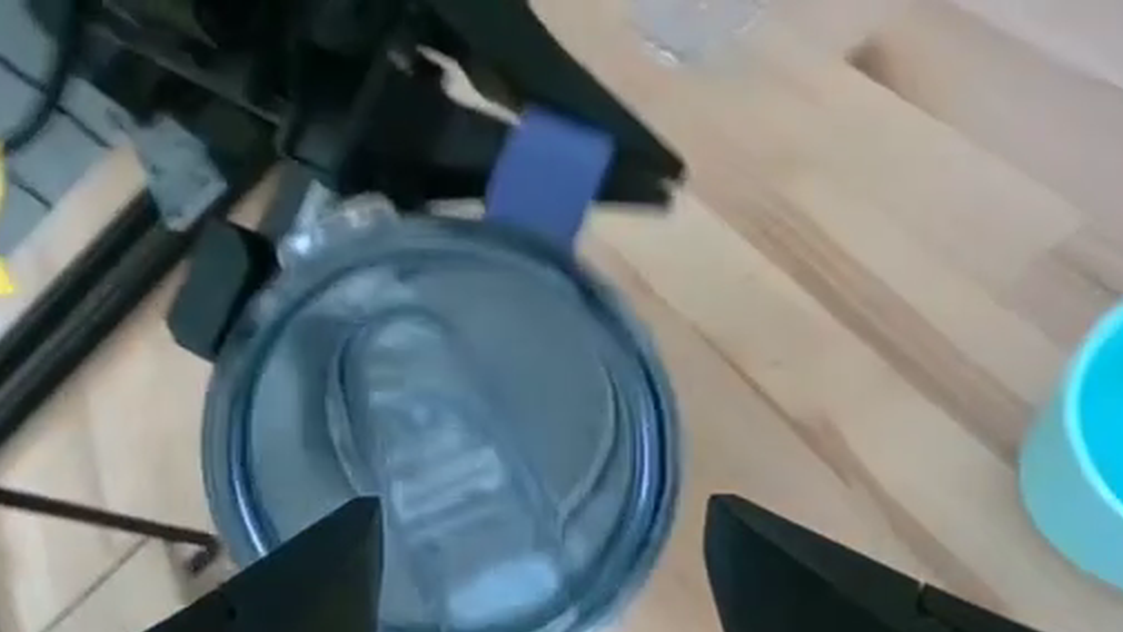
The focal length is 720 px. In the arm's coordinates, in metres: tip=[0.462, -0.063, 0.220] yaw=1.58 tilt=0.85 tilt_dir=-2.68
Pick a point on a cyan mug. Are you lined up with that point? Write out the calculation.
Cyan mug: at (1106, 521)
Where the gripper would land if it went straight down: (625, 574)
Offset right in the image ≈ 0.105 m
Offset up in the image ≈ 0.021 m
Image right, in the arm's axes = (cos(yaw), sin(yaw)) = (cos(1.58), sin(1.58)) = (-0.009, 1.000)
Image up, in the arm's axes = (-sin(yaw), cos(yaw)) = (-1.000, -0.009)
Move = offset right × image right + offset up × image up = 0.105 × (-0.009, 1.000) + 0.021 × (-1.000, -0.009) = (-0.022, 0.105) m
Goal = tip + move = (0.462, -0.063) + (-0.022, 0.105) = (0.440, 0.042) m
Distance to move = √((-0.022)² + 0.105²) = 0.107 m
Lined up (within 0.02 m)? 0.107 ≥ 0.02, so no
